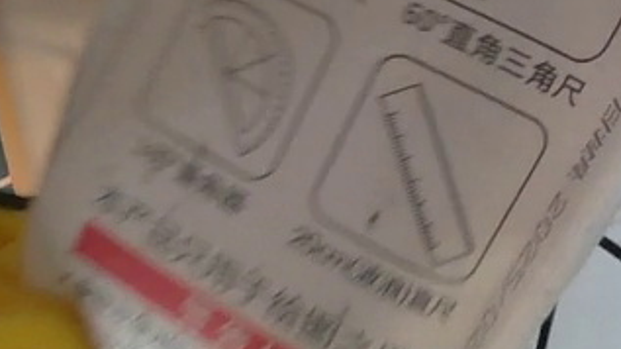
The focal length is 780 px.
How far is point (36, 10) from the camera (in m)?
0.502
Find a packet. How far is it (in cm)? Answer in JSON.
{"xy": [420, 51], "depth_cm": 9.8}
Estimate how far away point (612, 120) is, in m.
0.093
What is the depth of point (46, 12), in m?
0.505
